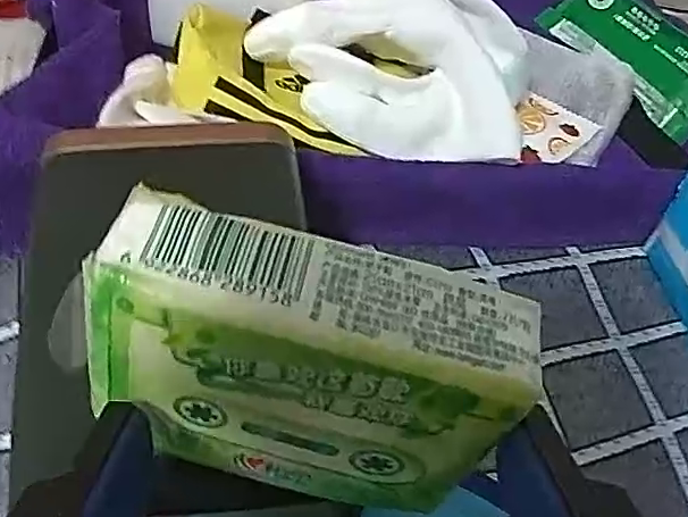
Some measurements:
> right or left: where does the white glove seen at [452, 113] have to go to get to the green sachet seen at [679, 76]?
Right
> Which way must the green tissue pack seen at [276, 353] move to reach the green sachet, left or right?
Right
> On screen, relative to the green sachet, is the green tissue pack up or down?
Down
> Quick one: is the green tissue pack closer to the lens than the green sachet, or farther?
Closer
> To reach the white glove, which is stationary, would the green tissue pack move closer to the camera or farther from the camera?
Farther
> Up or down: where is the white glove in the image relative to the green tissue pack?
Up
